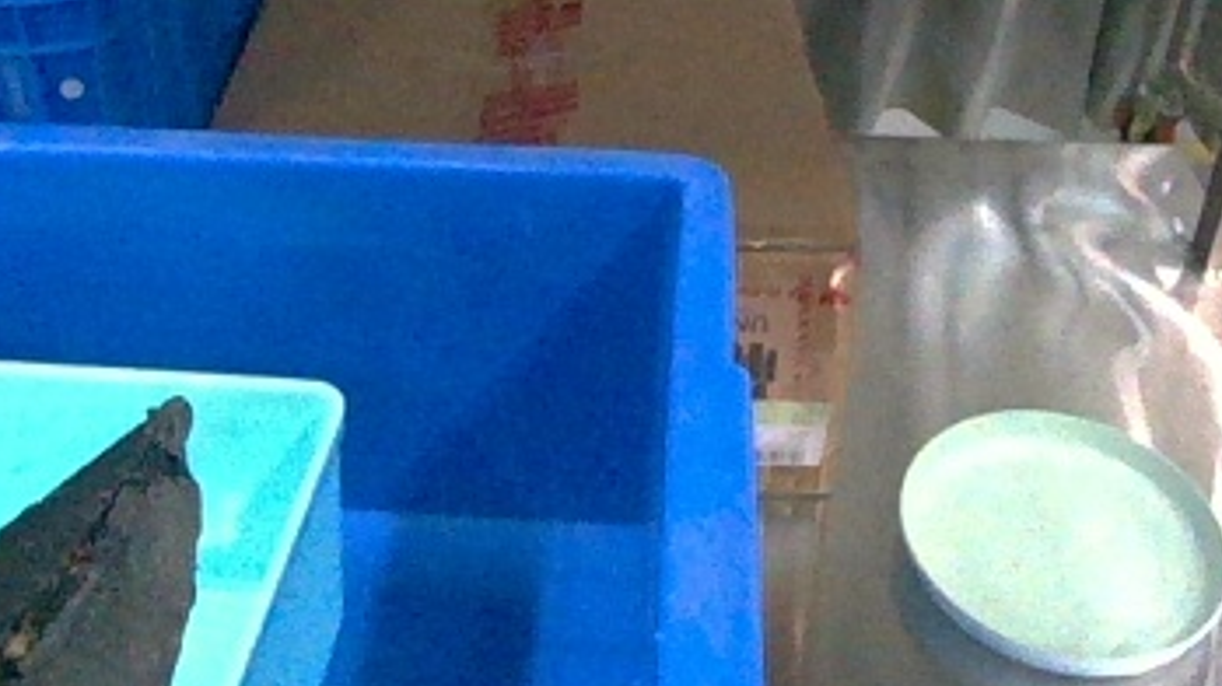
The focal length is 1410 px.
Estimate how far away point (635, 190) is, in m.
0.491
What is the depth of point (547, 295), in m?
0.516
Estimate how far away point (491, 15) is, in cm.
96.4
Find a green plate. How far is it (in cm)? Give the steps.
Pixel: (1062, 540)
Edges: (919, 457), (1205, 628)
Span in the image = √((1205 - 919)² + (628 - 457)²) = 333 px
Actual span ≈ 18.0 cm
Depth = focal length · actual span / span in the image = 1410 · 18.0 / 333 = 76.2 cm
